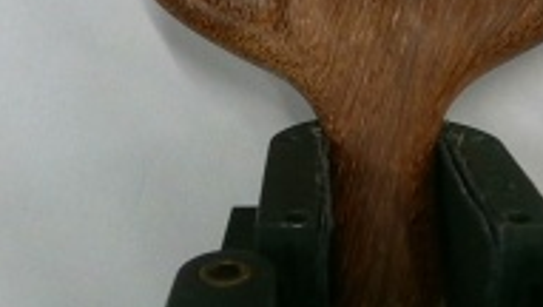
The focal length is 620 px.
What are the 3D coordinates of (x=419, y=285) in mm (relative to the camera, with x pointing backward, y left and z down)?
(-83, -20, 18)

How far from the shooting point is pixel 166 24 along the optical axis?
0.375 ft

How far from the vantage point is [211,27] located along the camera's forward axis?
0.086 metres

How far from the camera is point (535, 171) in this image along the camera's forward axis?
0.105m

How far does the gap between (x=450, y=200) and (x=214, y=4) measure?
0.042 metres

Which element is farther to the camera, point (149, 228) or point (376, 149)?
point (149, 228)

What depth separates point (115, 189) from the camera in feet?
0.371

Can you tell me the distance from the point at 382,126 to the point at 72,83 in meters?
0.061

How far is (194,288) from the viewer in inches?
2.62

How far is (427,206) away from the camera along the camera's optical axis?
0.275 ft

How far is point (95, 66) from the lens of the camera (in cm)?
11.5

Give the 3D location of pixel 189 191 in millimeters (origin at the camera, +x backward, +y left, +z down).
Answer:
(-112, 14, 7)

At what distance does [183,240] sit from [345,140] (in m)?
0.040

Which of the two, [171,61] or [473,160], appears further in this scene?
[171,61]

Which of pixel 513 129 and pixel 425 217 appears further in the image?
pixel 513 129

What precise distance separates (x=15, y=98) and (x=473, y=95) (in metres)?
0.083

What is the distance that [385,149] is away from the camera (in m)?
0.084

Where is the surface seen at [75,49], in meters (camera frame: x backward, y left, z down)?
(-0.116, 0.035, -0.019)

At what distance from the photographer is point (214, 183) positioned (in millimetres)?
111

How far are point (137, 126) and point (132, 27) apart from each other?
18 mm
